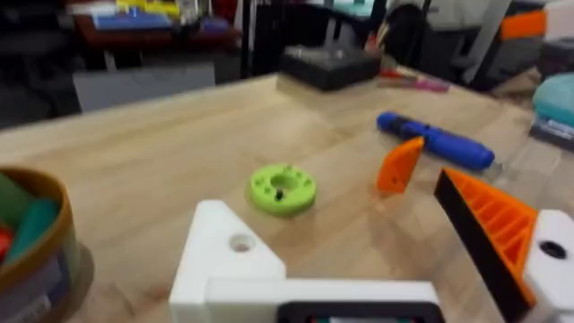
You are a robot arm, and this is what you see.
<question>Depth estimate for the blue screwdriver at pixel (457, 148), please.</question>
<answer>542 millimeters.</answer>
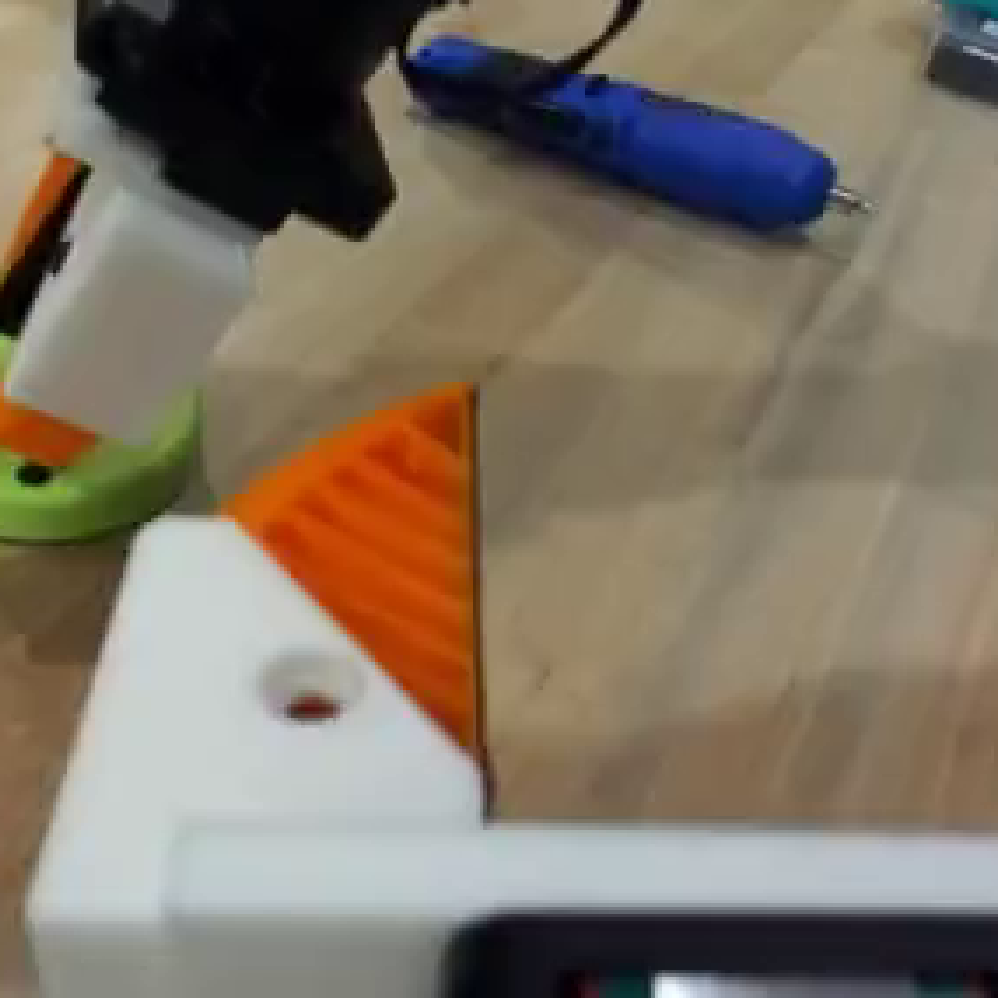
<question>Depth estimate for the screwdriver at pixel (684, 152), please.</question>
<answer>570 millimeters.</answer>
